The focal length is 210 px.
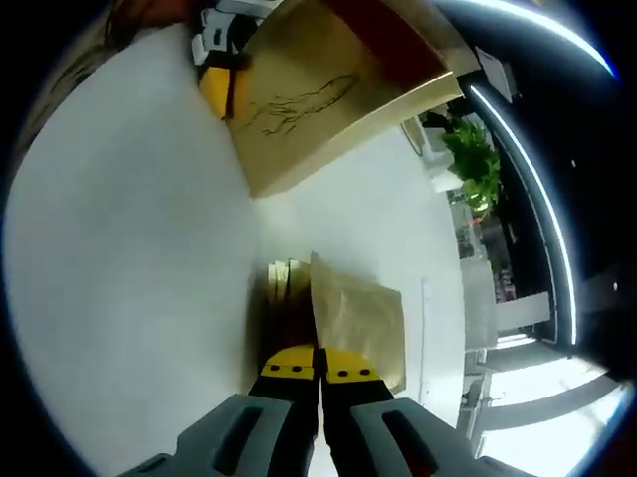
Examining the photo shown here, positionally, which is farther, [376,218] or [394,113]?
[376,218]

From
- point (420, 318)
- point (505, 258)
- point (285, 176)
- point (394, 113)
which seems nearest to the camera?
point (394, 113)

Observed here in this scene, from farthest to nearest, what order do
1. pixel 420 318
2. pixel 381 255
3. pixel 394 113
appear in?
pixel 420 318 → pixel 381 255 → pixel 394 113

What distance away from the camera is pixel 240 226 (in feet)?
0.467

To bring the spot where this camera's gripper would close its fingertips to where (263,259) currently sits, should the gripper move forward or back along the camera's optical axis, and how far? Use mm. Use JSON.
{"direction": "forward", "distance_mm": 23}

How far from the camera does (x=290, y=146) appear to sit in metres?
0.115

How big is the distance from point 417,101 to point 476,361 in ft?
9.095

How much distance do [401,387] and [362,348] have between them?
0.317 ft

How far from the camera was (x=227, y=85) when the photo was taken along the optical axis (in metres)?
0.119

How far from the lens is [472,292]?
85.8 cm

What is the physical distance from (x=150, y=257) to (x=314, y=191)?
6.39 inches

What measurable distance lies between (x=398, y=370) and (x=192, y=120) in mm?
303

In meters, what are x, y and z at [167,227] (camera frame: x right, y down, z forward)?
(-0.097, -0.011, 0.102)

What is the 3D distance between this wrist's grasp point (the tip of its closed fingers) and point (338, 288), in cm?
3.7

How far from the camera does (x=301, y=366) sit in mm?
82

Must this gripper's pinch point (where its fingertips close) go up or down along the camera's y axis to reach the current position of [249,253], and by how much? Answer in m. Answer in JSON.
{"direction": "up", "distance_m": 0.049}

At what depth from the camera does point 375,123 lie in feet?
0.315

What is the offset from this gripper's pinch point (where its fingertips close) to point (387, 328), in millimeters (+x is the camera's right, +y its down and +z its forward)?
(48, 26, 63)

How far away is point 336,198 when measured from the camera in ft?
0.779

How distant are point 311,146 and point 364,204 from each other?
0.186 metres

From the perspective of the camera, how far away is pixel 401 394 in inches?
9.79

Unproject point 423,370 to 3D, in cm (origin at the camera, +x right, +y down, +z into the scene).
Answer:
(18.3, 23.8, 32.2)

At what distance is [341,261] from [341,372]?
14.2cm

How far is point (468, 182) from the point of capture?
0.606 metres

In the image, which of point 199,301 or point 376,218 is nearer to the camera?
point 199,301

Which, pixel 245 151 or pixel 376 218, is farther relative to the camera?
pixel 376 218

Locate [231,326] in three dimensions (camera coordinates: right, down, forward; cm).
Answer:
(-6.1, 5.2, 11.9)
